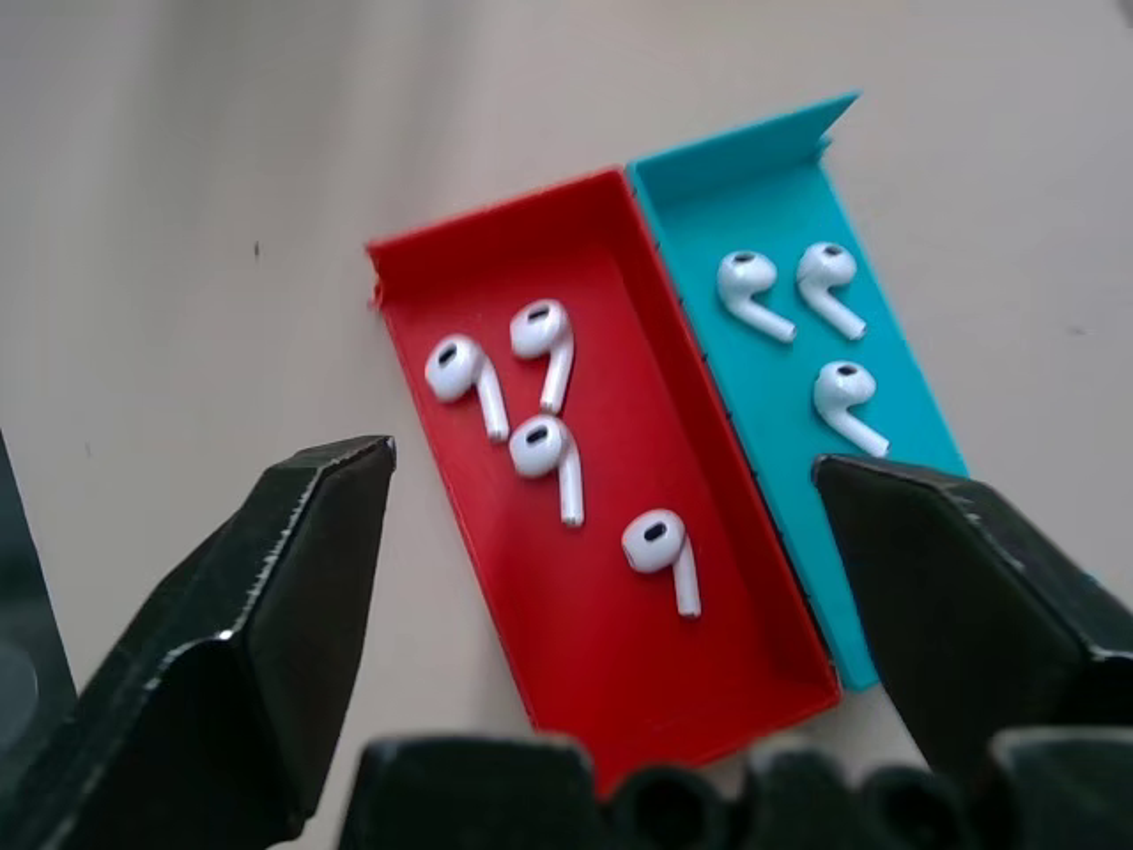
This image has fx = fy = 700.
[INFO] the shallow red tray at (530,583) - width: 7.8 cm
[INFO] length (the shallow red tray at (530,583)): 15.1 cm
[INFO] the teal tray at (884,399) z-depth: 21.0 cm
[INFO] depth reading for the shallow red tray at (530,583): 19.2 cm
